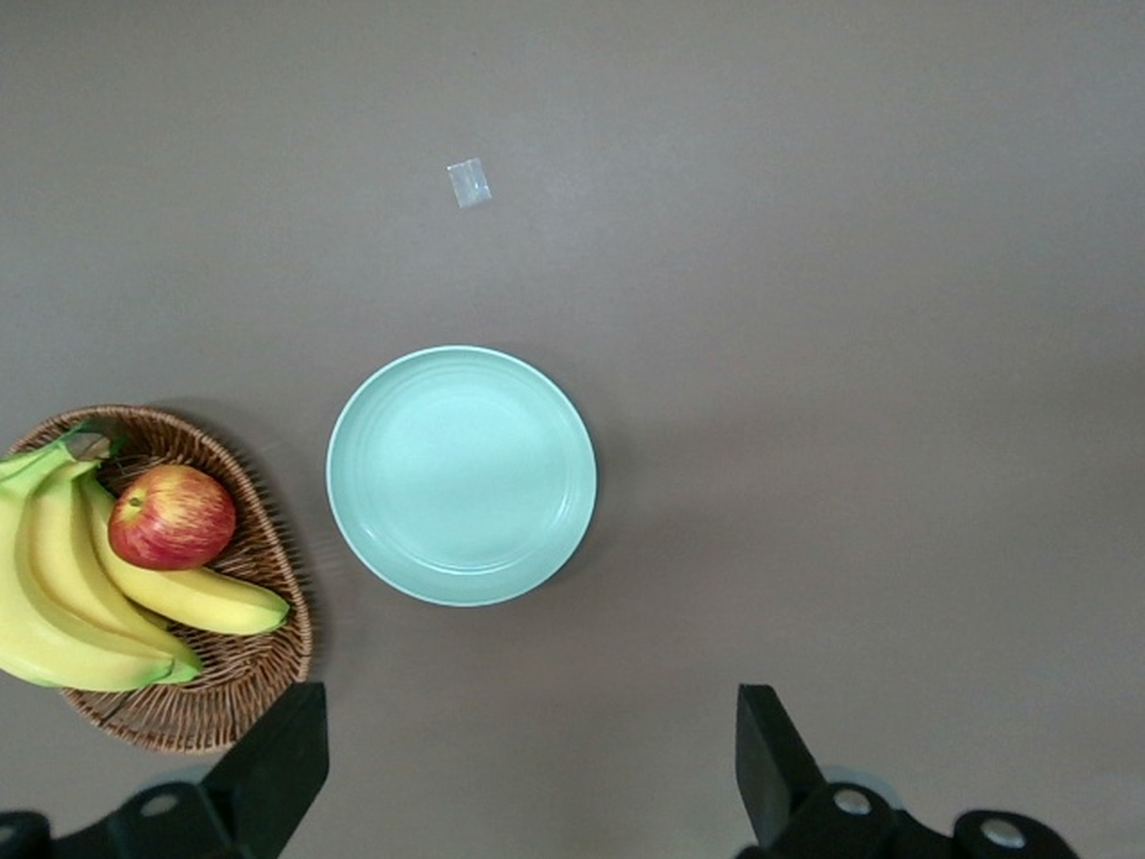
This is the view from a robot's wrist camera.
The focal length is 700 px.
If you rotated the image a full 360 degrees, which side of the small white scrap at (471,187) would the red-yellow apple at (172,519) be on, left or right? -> left
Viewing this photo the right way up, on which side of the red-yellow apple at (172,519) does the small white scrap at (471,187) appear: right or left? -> right
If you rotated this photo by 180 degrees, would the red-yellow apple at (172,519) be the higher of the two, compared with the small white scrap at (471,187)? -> yes
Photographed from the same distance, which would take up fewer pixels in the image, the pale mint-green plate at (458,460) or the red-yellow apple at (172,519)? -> the red-yellow apple
